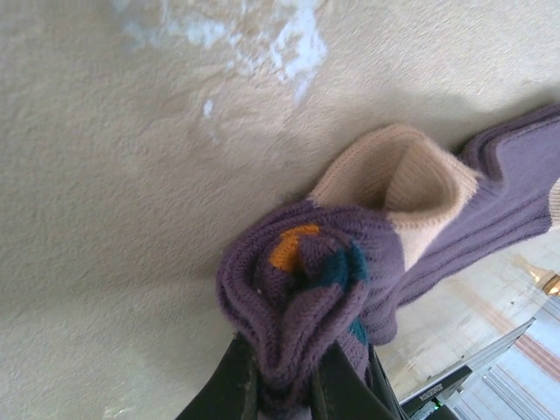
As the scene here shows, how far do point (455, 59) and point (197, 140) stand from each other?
0.077 metres

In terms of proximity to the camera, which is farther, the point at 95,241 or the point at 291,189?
the point at 291,189

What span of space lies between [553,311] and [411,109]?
641mm

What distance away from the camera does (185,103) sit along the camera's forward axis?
0.064 meters

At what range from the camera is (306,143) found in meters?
0.085

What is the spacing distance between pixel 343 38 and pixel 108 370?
105 mm

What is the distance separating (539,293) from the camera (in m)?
0.434

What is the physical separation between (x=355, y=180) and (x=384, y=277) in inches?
1.12

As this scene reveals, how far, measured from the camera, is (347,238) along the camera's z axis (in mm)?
84

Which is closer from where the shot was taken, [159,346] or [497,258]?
[159,346]

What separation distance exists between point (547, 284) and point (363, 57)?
47.9 cm

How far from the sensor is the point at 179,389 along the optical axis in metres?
0.120

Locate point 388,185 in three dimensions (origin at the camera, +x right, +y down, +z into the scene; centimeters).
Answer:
(3.3, -0.7, 10.2)

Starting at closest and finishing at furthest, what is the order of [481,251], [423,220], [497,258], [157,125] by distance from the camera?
[157,125] < [423,220] < [481,251] < [497,258]

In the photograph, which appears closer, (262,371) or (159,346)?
(262,371)

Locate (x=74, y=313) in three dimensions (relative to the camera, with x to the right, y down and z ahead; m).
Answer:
(-0.046, 0.024, 0.078)

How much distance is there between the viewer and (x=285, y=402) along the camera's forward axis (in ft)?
0.221

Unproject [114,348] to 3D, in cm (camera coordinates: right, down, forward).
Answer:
(-4.4, 3.8, 9.1)

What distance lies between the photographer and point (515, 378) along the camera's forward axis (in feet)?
1.987

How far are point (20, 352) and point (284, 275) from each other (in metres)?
0.062

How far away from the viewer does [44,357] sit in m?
0.080

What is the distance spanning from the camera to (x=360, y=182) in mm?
97

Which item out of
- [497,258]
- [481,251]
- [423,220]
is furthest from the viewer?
[497,258]
